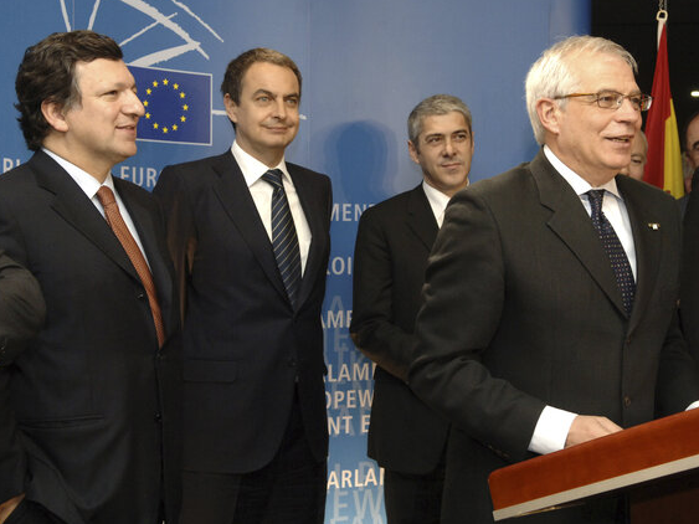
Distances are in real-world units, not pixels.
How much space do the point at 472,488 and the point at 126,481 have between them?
816 millimetres

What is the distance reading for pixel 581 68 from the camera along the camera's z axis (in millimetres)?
2098

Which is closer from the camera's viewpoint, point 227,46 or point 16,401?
point 16,401

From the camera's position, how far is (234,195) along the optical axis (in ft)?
10.3

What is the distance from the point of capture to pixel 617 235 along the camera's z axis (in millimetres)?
2079

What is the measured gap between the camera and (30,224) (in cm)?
230

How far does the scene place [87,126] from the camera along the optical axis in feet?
8.14

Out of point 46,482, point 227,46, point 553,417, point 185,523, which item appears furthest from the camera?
point 227,46

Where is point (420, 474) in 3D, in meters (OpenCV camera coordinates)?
(0.25, 0.74, 3.42)

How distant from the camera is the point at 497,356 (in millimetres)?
2040

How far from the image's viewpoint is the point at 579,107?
208 centimetres

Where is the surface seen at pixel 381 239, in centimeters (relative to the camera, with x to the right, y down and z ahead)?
(12, -8, 358)

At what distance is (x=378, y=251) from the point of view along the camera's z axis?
11.7 feet

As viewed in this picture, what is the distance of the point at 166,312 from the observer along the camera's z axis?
2.49 m

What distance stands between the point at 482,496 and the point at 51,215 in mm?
1175

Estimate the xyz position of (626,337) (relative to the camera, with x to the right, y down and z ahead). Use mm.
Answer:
(552, 150, 1955)

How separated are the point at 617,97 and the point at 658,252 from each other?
1.12 ft

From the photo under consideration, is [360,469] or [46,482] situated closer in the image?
[46,482]

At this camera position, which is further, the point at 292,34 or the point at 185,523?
the point at 292,34

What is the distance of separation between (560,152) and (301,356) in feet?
4.07

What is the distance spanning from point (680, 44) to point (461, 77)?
574 centimetres

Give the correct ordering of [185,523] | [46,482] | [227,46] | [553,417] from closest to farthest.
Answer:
[553,417] < [46,482] < [185,523] < [227,46]

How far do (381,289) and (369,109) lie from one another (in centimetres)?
87
